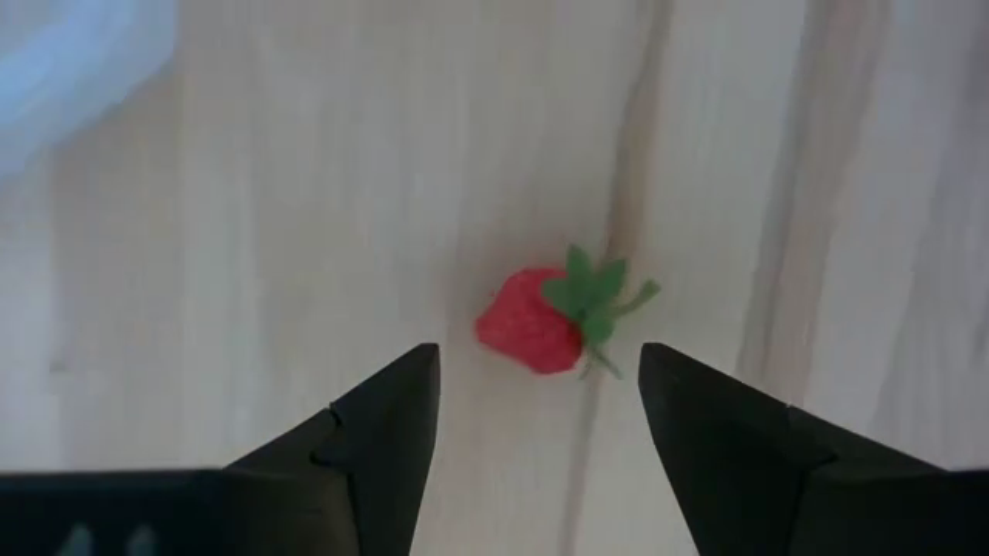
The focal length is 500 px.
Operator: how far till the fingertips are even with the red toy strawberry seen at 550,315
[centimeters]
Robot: 4.1 centimeters from the fingertips.
